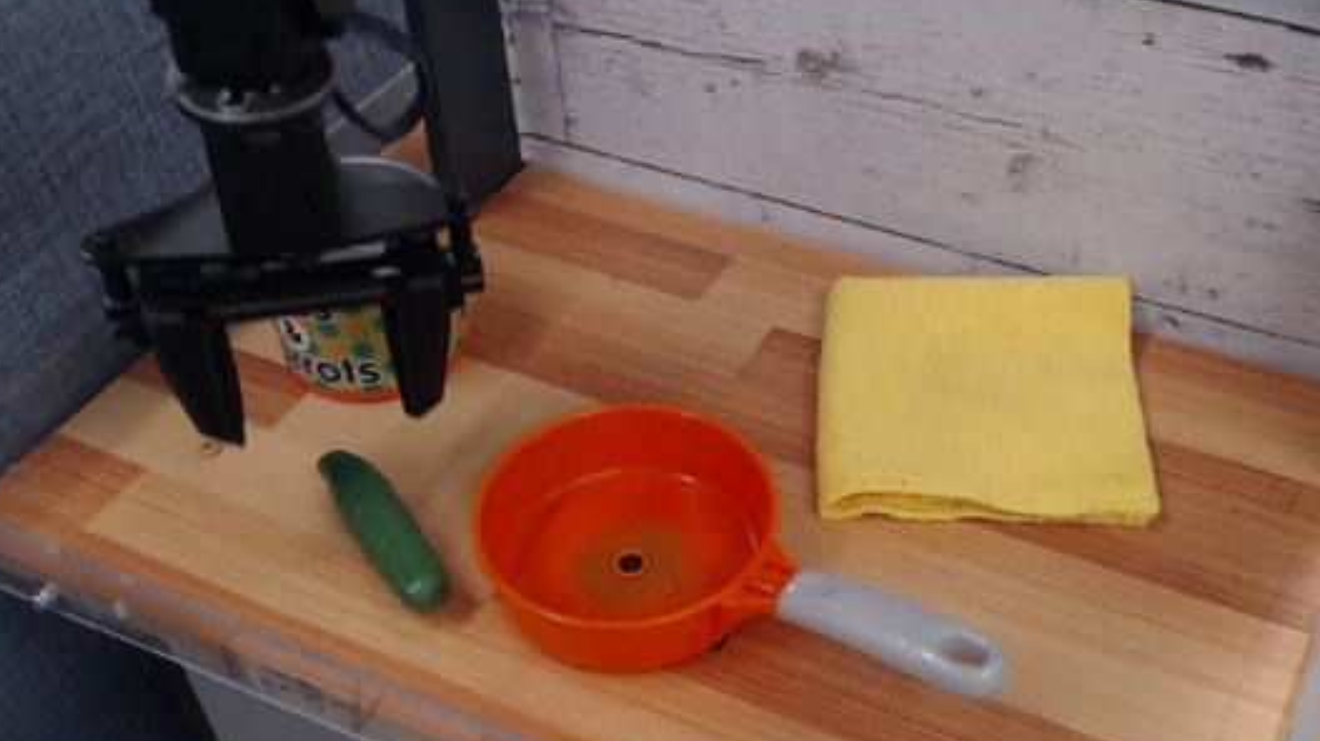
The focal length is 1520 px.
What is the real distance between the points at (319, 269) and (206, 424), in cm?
5.5
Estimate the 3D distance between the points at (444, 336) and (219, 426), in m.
0.069
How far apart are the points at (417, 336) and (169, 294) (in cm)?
6.6
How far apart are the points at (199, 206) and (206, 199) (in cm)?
0.4
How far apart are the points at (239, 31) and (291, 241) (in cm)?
6.1
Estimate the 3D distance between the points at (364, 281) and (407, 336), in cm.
1.9
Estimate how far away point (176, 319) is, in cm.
40.4
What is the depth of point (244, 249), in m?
0.398
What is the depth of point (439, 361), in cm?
43.8
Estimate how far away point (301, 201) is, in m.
0.393
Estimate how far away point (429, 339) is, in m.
0.431
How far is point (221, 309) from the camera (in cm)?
41.6
